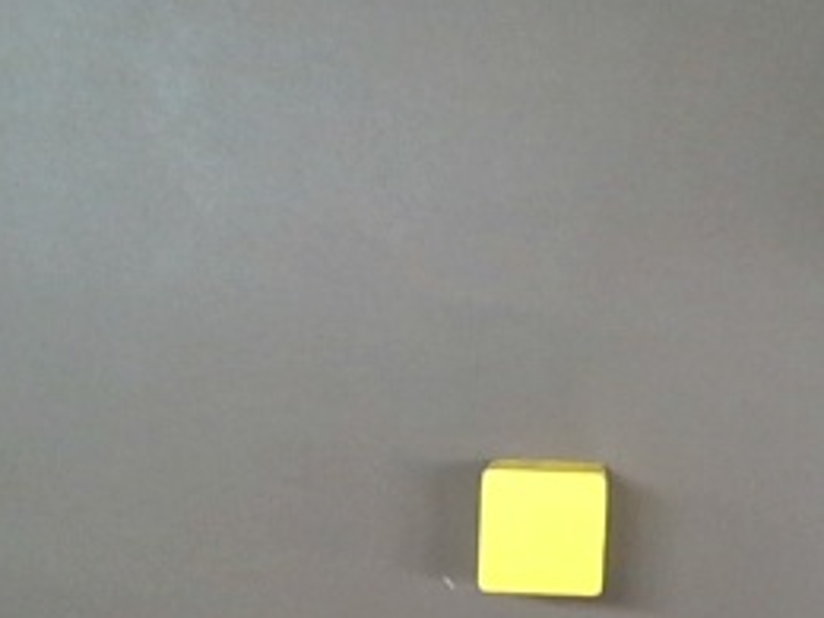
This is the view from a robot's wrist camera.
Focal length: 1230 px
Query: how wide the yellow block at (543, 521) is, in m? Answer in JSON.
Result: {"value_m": 0.050}
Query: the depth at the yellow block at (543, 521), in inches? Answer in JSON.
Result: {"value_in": 19.2}
